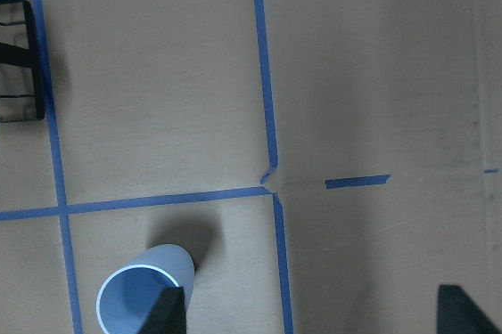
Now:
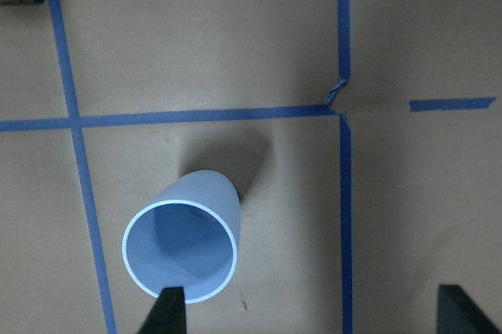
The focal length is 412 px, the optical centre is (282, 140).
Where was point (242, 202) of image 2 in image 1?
[197, 270]
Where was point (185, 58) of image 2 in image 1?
[150, 156]
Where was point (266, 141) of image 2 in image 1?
[215, 217]
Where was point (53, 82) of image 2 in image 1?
[47, 178]
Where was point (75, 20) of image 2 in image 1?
[67, 131]
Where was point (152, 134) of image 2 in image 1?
[125, 217]
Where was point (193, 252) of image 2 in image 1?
hidden
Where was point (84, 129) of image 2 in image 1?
[70, 215]
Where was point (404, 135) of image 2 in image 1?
[324, 208]
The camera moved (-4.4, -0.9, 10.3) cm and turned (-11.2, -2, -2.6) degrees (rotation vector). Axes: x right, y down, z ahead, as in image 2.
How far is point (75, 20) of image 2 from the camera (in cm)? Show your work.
Same point in image 1: (67, 131)
Lens distortion: small
Without the rotation = (67, 131) rotated by (11.2, 2, 2.6) degrees = (82, 40)
Parallax in y = 40 − 20 = 20 px
Pixels from centre = 40 − 140 = -100 px
Depth = (focal length × move down − pixels from centre × move ahead) / parallax = (412 × (-0.9) − (-100) × 10.3) / 20 = (-370.8 − (-1030)) / 20 = 659.2 / 20 = 33.0 cm
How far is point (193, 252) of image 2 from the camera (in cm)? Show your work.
Same point in image 1: hidden, so can't triangulate
Estimated depth ≈ 33.5 cm
